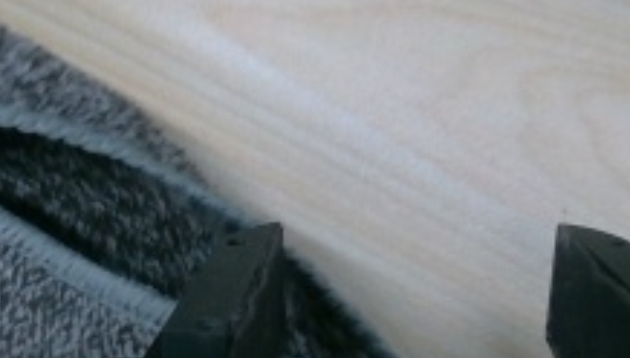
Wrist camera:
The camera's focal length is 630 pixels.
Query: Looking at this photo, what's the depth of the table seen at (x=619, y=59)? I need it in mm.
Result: 136 mm
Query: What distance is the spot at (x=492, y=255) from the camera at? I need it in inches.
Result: 4.7 in
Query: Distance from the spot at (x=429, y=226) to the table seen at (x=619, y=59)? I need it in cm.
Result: 5.9 cm
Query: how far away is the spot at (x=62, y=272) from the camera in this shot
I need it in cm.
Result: 10.1 cm
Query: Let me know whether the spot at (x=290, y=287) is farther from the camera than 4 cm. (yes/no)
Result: yes
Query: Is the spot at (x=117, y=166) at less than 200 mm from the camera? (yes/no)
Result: yes
